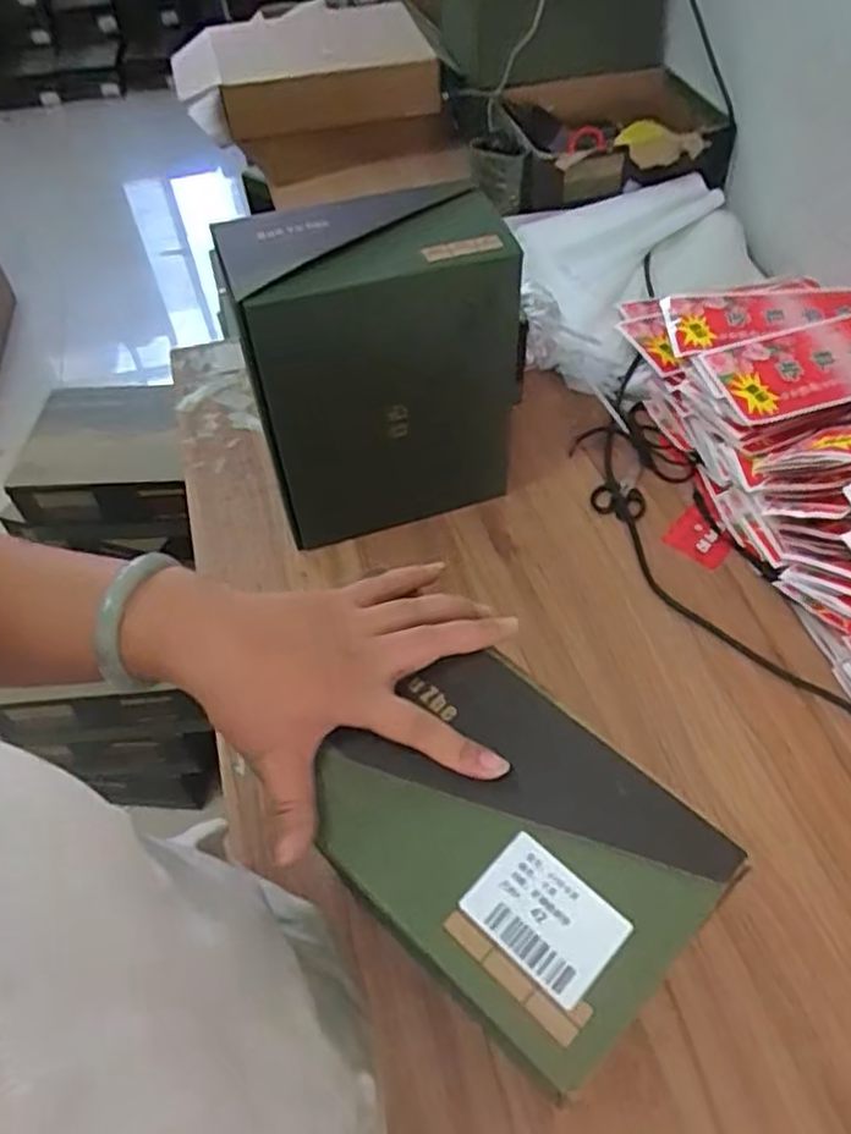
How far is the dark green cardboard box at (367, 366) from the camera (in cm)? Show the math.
Opposite edges: (352, 200), (439, 515)
Actual size ≈ 33.9 cm
Apparent size = sqrt((439 - 352)^2 + (515 - 200)^2) = 327 px
Focal length ≈ 810 px
Distance = focal length * actual size / apparent size = 810 * 33.9 / 327 = 84.0 cm
